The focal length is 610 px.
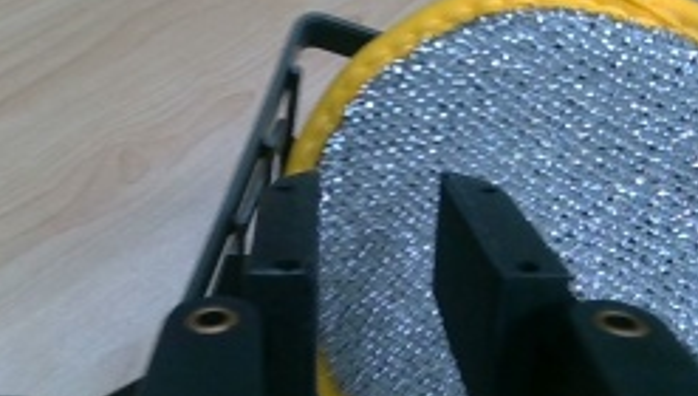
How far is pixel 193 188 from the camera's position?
9.01 inches

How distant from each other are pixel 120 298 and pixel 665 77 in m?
0.175

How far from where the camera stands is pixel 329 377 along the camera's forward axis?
0.419 ft

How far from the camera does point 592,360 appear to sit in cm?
6.5

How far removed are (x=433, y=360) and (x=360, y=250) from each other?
26 mm

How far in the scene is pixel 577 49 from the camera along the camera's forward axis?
3.95 inches

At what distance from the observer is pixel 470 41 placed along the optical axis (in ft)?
0.337

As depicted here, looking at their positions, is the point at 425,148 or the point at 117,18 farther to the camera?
the point at 117,18

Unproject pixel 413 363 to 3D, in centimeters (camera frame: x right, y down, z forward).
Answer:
(1.3, 3.3, 12.2)

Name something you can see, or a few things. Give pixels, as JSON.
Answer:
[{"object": "end wall", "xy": [286, 106]}]

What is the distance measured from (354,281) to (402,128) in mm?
31

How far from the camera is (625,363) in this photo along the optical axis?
0.064 m

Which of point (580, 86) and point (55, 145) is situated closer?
point (580, 86)

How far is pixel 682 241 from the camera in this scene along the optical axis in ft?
0.348

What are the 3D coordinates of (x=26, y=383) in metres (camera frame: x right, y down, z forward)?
(-0.102, 0.059, 0.188)

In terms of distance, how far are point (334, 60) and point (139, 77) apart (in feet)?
0.271

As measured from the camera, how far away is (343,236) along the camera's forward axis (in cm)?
11.7

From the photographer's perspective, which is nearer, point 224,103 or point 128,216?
point 128,216
